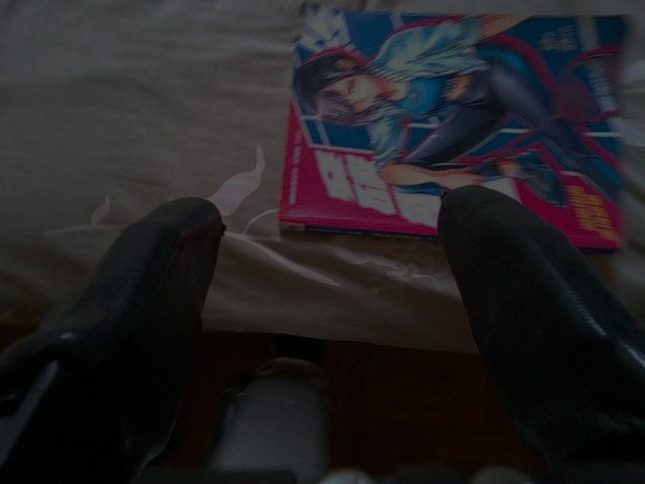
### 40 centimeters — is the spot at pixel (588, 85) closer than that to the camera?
Yep.

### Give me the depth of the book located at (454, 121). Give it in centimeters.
It's 24.7 centimeters away.

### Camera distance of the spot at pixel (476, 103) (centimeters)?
24.6 centimeters from the camera.

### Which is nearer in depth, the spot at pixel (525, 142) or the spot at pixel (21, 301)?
The spot at pixel (525, 142), it seems.

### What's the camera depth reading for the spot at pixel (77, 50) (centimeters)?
27.0 centimeters, roughly.

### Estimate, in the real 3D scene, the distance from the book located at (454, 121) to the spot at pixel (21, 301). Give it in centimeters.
~32.6 centimeters

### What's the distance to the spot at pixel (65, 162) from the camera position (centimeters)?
Looks like 26.5 centimeters.

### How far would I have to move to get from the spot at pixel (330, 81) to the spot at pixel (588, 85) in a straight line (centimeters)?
About 15.7 centimeters, straight-line.

